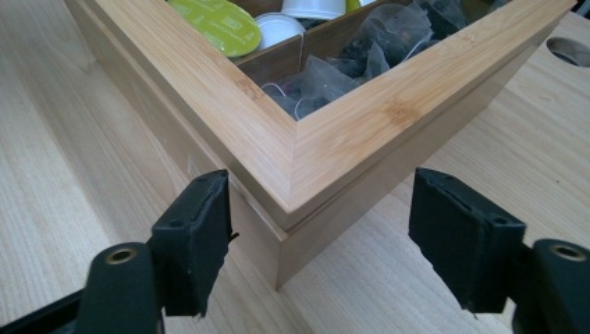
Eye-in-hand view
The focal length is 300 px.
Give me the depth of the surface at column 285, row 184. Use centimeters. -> 9 cm.
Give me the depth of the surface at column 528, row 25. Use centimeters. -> 15 cm.
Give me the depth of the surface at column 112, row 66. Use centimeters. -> 20 cm.
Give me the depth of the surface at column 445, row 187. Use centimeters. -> 8 cm.
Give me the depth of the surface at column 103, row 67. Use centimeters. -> 23 cm.
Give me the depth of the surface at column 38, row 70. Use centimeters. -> 23 cm.
